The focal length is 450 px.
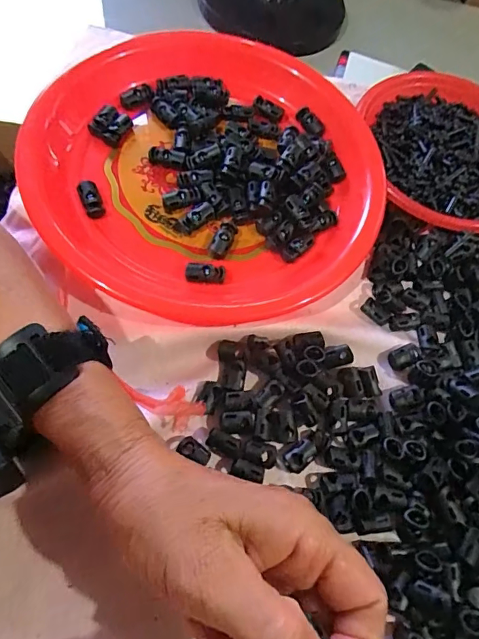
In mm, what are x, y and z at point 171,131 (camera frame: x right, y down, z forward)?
(-53, -148, 354)

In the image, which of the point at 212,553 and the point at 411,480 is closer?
the point at 212,553

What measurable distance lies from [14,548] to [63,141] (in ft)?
0.872

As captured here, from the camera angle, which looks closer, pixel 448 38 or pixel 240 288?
pixel 240 288

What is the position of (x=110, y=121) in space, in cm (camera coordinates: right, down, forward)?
(-9.8, -15.1, 34.2)

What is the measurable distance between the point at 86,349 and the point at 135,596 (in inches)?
5.18

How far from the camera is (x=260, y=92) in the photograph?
378mm

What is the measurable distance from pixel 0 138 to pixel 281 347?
0.682 meters

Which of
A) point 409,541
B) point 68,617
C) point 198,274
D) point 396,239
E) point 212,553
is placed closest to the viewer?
point 212,553

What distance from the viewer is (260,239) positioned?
33.3 cm

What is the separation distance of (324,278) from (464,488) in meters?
0.153

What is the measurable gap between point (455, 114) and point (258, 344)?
26.6cm

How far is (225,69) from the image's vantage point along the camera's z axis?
37.6cm

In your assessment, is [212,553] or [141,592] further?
[141,592]

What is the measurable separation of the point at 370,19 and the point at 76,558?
1.561 m

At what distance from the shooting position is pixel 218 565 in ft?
0.534

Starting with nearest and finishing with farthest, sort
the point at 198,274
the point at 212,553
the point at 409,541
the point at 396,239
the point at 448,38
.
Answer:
1. the point at 212,553
2. the point at 409,541
3. the point at 198,274
4. the point at 396,239
5. the point at 448,38

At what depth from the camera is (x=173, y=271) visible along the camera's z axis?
31.2 centimetres

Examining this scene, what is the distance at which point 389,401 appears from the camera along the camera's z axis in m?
0.293

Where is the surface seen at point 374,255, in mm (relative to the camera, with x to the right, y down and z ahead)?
(103, -49, 343)

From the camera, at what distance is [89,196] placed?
12.43 inches

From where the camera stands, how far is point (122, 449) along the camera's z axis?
0.645ft

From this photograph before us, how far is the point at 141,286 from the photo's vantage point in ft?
0.997
